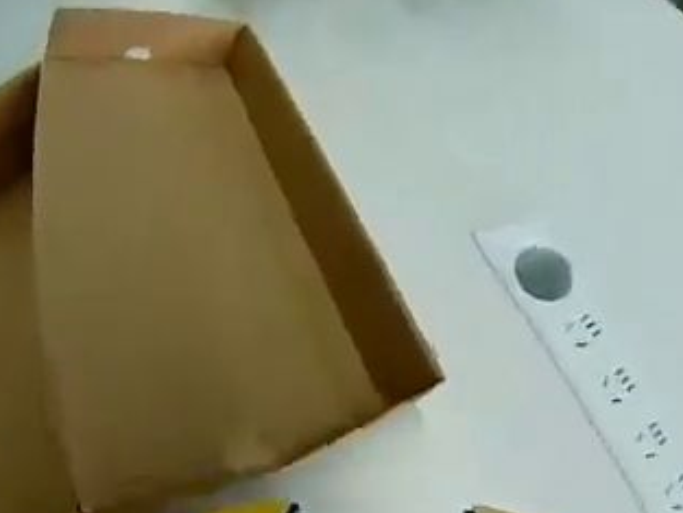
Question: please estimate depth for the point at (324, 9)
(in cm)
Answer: It's about 43.1 centimetres away.

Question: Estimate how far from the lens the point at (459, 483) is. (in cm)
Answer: Close to 21.5 centimetres.

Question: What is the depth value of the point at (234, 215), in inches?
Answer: Somewhere near 9.9 inches.

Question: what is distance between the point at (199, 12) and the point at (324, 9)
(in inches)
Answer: approx 5.3 inches

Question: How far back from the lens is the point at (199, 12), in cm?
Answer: The camera is 43.3 centimetres from the point at (199, 12).

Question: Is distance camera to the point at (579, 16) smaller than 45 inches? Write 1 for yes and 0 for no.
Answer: 1

